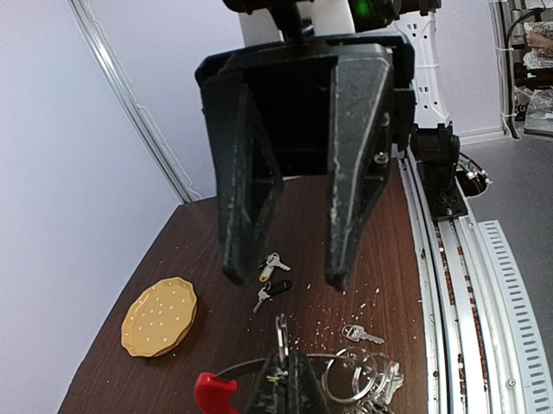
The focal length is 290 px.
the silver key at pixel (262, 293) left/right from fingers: 4.6 cm to the left
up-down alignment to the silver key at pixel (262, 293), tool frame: 24.9 cm down
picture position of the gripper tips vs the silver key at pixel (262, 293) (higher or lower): lower
